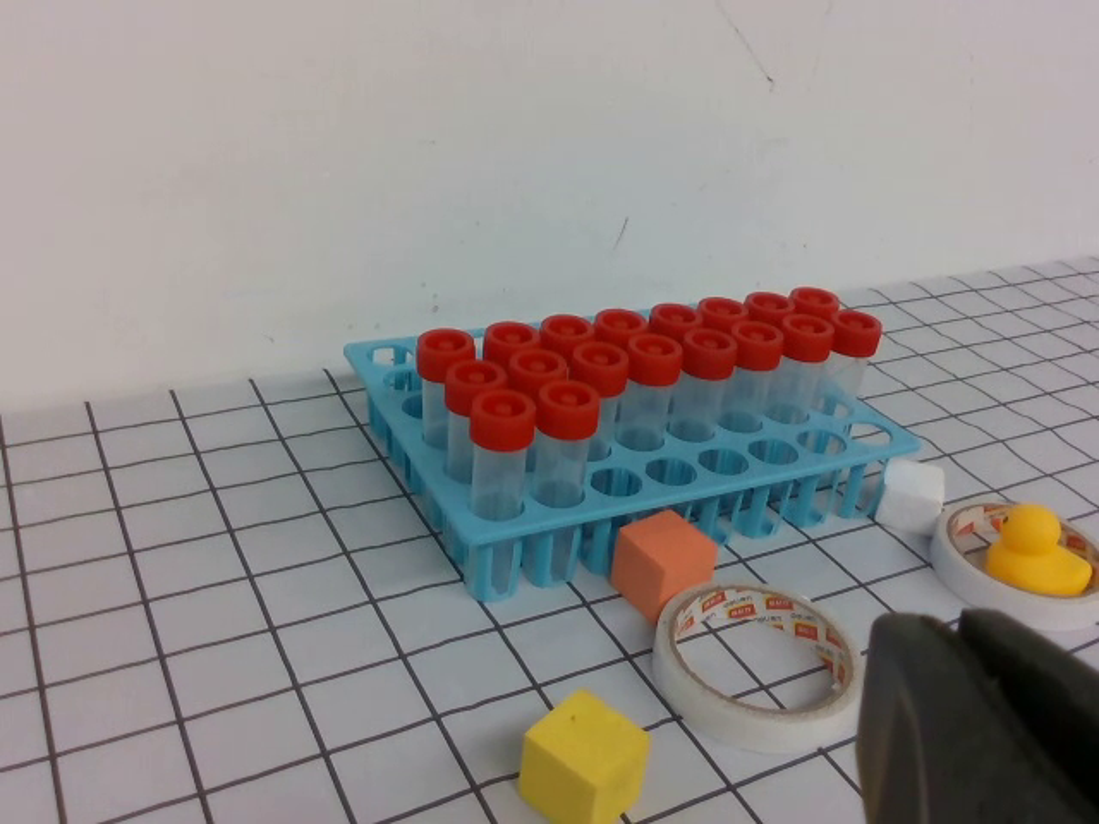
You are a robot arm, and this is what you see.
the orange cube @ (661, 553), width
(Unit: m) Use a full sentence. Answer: To fit around the orange cube @ (661, 553), the fingers should spread 0.048 m.
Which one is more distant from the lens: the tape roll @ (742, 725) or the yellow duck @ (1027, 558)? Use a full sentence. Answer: Measured from the camera, the farther of the tape roll @ (742, 725) and the yellow duck @ (1027, 558) is the yellow duck.
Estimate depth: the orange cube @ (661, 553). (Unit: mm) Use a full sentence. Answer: Seen from the camera, the orange cube @ (661, 553) lies at a depth of 494 mm.
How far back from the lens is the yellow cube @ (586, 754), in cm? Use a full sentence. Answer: The estimated depth of the yellow cube @ (586, 754) from the camera is 38.4 cm.
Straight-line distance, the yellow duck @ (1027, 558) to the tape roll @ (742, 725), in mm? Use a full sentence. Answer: The estimated distance from the tape roll @ (742, 725) to the yellow duck @ (1027, 558) is 196 mm.
